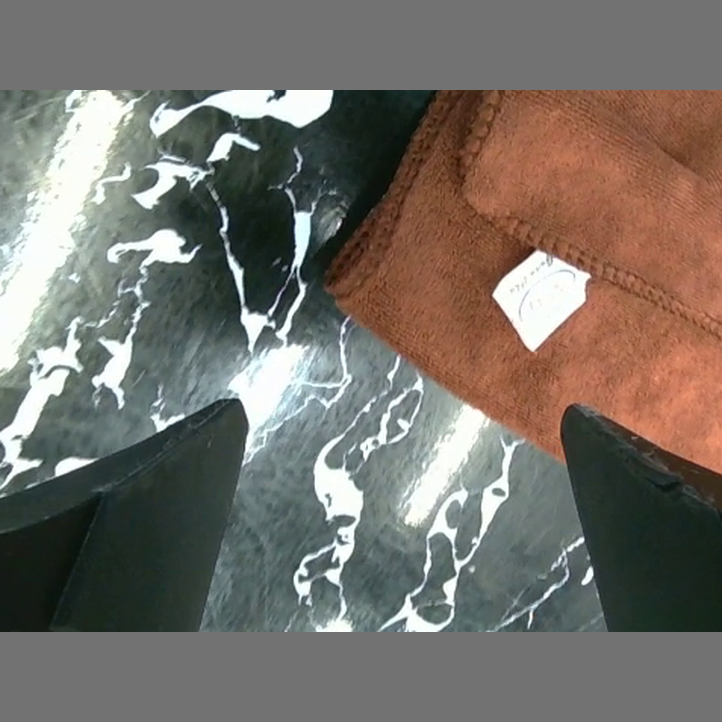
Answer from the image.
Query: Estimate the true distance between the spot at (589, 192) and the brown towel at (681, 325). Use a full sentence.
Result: As the crow flies, the spot at (589, 192) to the brown towel at (681, 325) is 71 millimeters.
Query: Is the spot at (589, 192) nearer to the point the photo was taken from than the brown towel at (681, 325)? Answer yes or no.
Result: yes
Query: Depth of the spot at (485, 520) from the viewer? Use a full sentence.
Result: The spot at (485, 520) lies at roughly 234 millimeters from the camera.
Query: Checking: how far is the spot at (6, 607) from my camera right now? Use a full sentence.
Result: The image puts the spot at (6, 607) at a depth of 65 millimeters.
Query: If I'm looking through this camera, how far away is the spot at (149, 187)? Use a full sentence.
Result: From the lens, the spot at (149, 187) is about 165 millimeters away.
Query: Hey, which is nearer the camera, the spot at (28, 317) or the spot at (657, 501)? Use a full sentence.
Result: Of the spot at (28, 317) and the spot at (657, 501), the camera is closer to the spot at (657, 501).
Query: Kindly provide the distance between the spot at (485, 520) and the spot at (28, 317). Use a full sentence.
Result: Between the spot at (485, 520) and the spot at (28, 317), the distance is 173 millimeters.
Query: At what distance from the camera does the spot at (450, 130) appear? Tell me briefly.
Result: The spot at (450, 130) sits 168 millimeters from the camera.
